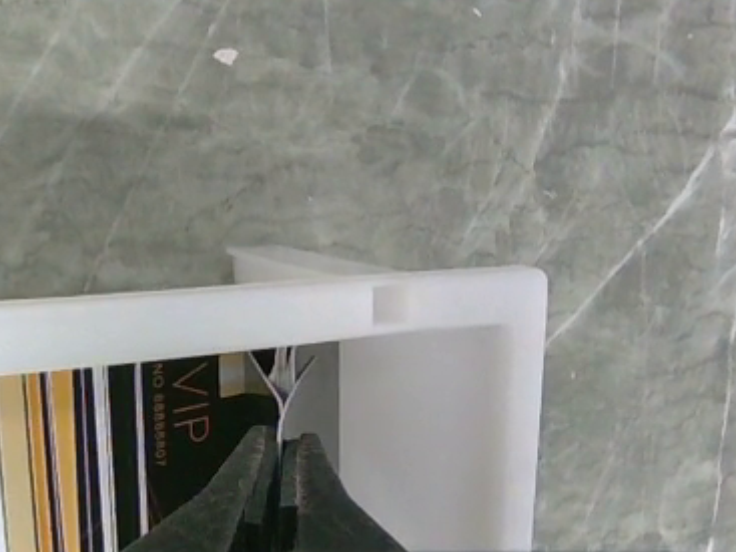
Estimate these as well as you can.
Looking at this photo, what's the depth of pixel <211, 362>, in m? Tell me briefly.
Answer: The z-distance from the camera to pixel <211, 362> is 0.183 meters.
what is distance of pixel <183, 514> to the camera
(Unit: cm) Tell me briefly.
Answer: Relative to the camera, pixel <183, 514> sits at a depth of 9.7 centimeters.
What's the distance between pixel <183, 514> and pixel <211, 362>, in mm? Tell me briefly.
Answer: The Euclidean distance from pixel <183, 514> to pixel <211, 362> measures 87 millimeters.
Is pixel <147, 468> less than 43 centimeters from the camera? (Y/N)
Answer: Y
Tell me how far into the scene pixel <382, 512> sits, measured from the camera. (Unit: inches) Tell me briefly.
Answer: The range from the camera to pixel <382, 512> is 7.9 inches.
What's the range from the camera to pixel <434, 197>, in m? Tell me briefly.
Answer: Pixel <434, 197> is at a depth of 0.232 meters.
